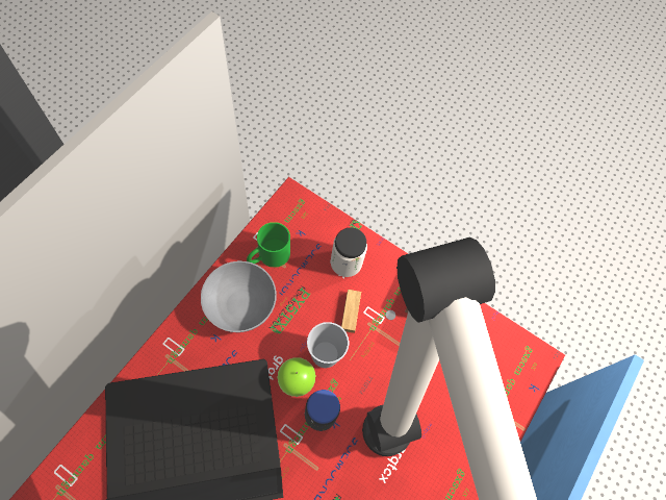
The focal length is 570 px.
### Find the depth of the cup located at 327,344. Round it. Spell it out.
one hundred twenty-five centimetres

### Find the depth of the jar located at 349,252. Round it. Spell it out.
one hundred twenty-one centimetres

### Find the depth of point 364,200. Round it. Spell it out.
two hundred thirty-five centimetres

